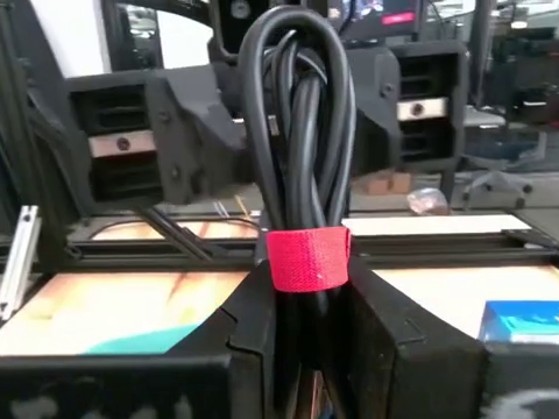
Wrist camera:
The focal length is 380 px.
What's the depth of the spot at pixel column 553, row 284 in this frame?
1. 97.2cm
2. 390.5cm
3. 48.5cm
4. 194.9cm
3. 48.5cm

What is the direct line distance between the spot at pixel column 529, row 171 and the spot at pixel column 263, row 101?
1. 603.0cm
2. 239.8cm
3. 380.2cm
3. 380.2cm

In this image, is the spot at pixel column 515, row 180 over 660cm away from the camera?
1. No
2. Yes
1. No

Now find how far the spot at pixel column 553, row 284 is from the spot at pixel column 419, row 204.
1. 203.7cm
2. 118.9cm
1. 203.7cm

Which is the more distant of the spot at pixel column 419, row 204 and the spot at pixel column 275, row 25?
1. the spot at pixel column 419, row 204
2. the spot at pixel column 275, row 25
1. the spot at pixel column 419, row 204

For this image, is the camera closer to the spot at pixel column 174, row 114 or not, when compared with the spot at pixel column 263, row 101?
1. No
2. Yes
1. No

